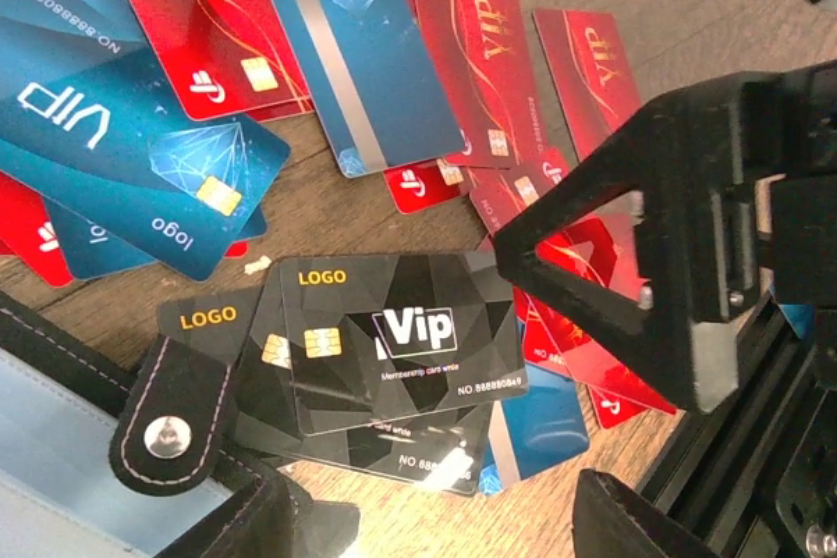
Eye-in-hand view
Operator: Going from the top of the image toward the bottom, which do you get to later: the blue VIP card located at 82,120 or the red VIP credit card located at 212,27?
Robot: The blue VIP card
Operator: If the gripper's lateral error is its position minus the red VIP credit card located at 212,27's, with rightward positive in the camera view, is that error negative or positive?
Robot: Positive
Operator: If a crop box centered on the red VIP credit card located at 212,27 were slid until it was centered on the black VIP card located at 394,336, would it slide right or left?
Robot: Right
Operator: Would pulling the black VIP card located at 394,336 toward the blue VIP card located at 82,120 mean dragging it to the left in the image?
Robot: Yes
